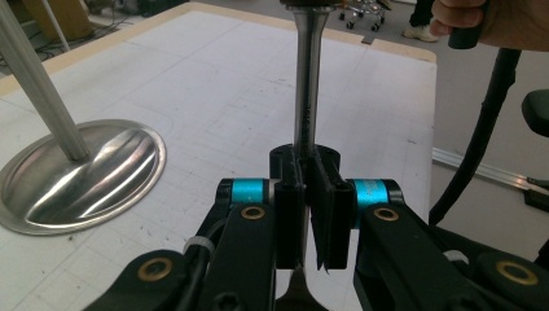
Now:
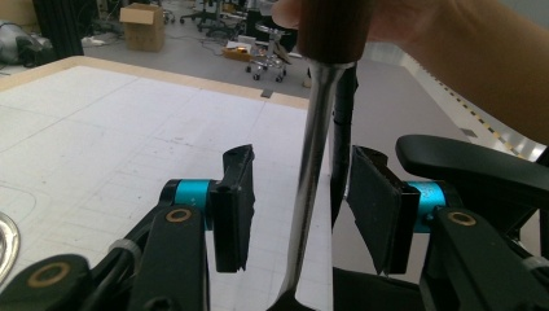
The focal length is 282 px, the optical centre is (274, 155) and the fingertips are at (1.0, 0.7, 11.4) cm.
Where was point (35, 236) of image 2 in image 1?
[176, 149]
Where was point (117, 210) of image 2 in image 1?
[232, 137]
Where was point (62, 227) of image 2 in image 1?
[193, 145]
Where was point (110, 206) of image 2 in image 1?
[227, 133]
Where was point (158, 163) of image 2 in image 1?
[264, 101]
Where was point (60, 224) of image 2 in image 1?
[191, 143]
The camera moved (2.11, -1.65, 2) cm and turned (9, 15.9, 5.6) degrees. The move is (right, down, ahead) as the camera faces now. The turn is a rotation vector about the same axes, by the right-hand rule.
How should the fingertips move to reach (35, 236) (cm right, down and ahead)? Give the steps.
Match in image 1: (176, 149)
Lens distortion: small
Corrected for the turn = (176, 149) rotated by (-9, -15.9, -5.6) degrees = (76, 212)
Shift in x = 76 − 35 = 41 px
Pixels from centre = 76 − 274 = -198 px
Depth = (focal length × move right − pixels from centre × move ahead) ÷ shift = (282 × 2.11 − (-198) × 2) ÷ 41 = (595.02 − (-396)) ÷ 41 = 991.02 ÷ 41 = 24.2 cm
Right of the camera ≈ -20.8 cm
Down from the camera ≈ 7.0 cm
From the fingertips = (right, down, depth) − fingertips = (-20.8, 7.0, 24.2) − (1.0, 0.7, 11.4) = (-21.8, 6.3, 12.8) cm
Is that point where the fingertips would close? no
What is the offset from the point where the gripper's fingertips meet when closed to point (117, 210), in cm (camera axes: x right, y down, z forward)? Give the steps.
Match in image 1: (232, 137)
Lens distortion: small, but there's too little parallax to triangulate reliably
Depth by eye ≈ 26.9 cm
Right of the camera ≈ -15.2 cm
Down from the camera ≈ 5.3 cm
From the fingertips = (right, down, depth) − fingertips = (-15.2, 5.3, 26.9) − (1.0, 0.7, 11.4) = (-16.2, 4.6, 15.5) cm
Is that point where the fingertips would close? no
